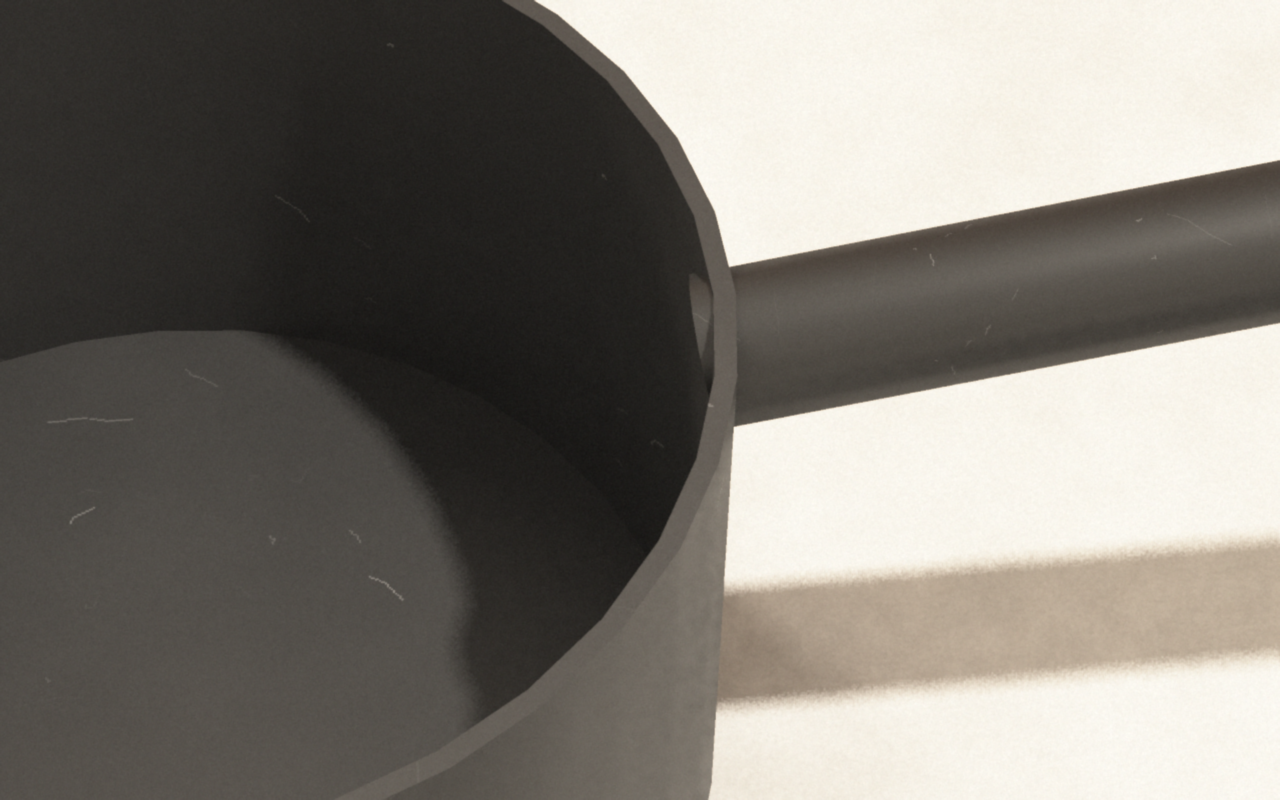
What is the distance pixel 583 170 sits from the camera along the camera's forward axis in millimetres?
587

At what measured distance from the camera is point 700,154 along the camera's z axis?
0.688 m

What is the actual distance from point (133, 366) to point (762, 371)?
150mm

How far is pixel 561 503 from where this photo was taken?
0.635m

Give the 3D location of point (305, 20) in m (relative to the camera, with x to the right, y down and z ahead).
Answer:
(-0.050, -0.057, 0.603)

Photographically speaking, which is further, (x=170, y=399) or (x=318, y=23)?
(x=170, y=399)

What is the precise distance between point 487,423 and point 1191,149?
13.4 centimetres

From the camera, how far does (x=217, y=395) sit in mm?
650

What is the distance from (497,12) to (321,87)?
0.141ft

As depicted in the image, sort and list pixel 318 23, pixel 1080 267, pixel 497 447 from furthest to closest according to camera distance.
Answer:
1. pixel 497 447
2. pixel 318 23
3. pixel 1080 267

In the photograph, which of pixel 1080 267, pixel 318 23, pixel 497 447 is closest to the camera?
pixel 1080 267

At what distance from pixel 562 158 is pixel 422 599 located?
0.077 meters

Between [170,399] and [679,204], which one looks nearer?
[679,204]

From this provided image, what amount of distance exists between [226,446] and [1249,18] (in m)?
0.199

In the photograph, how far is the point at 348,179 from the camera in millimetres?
626

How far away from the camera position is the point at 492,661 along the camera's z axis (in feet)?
2.020

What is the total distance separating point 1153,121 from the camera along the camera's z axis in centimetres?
69.3

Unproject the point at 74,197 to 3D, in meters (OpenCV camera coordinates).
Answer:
(-0.088, -0.032, 0.632)

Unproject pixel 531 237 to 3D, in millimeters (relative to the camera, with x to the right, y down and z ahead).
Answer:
(-16, -25, 610)

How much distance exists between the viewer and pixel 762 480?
64.3 cm

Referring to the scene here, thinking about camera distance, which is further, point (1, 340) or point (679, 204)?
point (1, 340)

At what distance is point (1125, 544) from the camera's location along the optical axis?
634 mm

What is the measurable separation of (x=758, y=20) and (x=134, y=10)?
0.466ft
